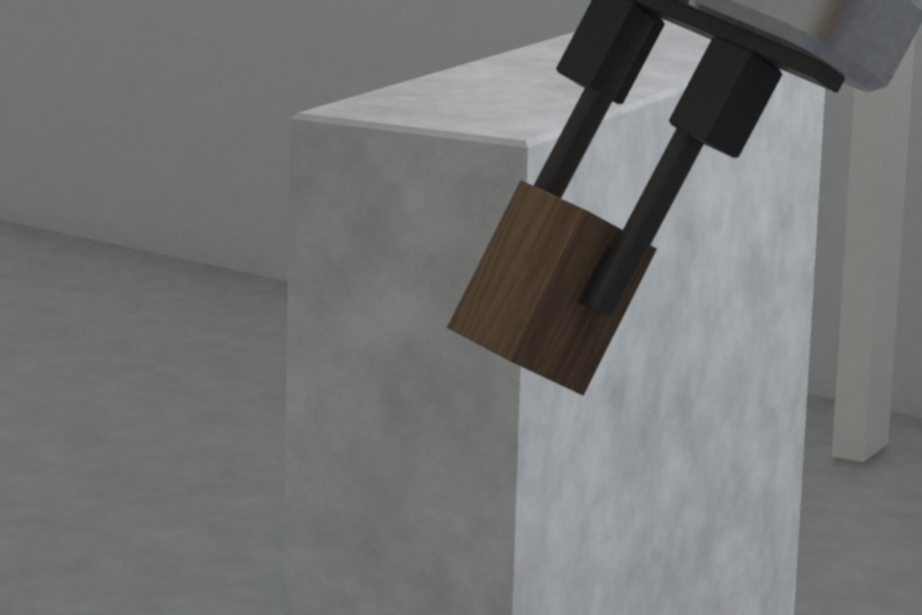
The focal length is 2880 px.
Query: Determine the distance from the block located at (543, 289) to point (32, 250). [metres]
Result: 4.51 metres.
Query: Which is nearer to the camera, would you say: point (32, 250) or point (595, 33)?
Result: Point (595, 33).
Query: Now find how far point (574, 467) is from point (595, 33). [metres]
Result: 1.11 metres.
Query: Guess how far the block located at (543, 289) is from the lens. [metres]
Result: 0.97 metres.
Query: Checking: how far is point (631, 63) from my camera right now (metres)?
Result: 1.01 metres.
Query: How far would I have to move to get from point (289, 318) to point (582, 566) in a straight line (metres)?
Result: 0.29 metres.
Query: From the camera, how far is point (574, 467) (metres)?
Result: 2.10 metres.
